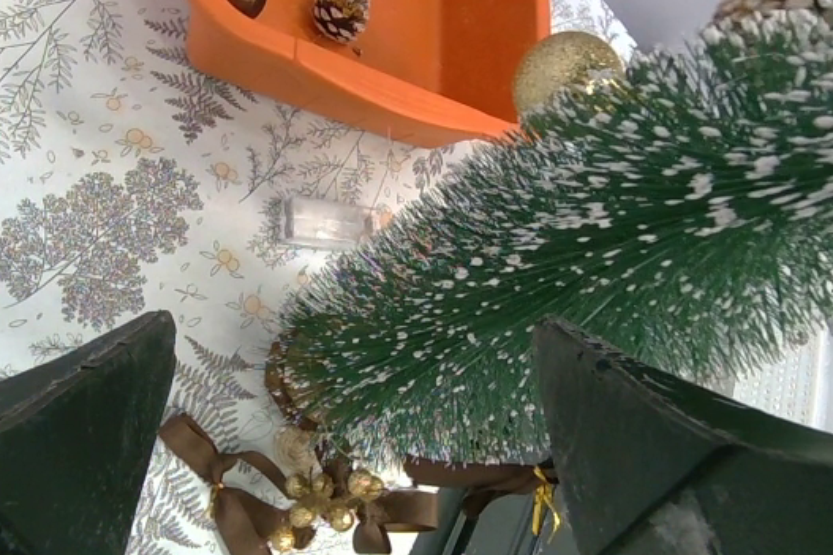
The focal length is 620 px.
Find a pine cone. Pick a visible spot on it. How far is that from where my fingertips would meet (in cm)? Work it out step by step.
Where the fingertips would meet: at (349, 329), depth ~ 14.9 cm
Pine cone: at (340, 5), depth ~ 45.5 cm
Ahead = object depth - fingertip depth = 45.5 - 14.9 = 30.6 cm
Right of the fingertips ~ -1.1 cm
Down from the fingertips ~ -20.0 cm
Total distance = sqrt(ahead**2 + right**2 + down**2) = sqrt(30.6**2 + (-1.1)**2 + (-20.0)**2) = 36.6 cm
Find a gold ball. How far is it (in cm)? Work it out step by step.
Pixel: (565, 60)
Edge pixels: (512, 86), (608, 45)
Apparent span = sqrt((608 - 512)**2 + (86 - 45)**2) = 104 px
Real span ~ 3.6 cm
Depth = focal length * real span / apparent span = 620 * 3.6 / 104 = 21.5 cm
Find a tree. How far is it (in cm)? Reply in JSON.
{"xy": [677, 215], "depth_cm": 13.5}
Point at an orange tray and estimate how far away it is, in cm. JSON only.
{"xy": [444, 41], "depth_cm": 54.9}
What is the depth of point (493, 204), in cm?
16.4
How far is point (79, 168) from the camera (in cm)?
37.2
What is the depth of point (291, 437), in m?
0.402
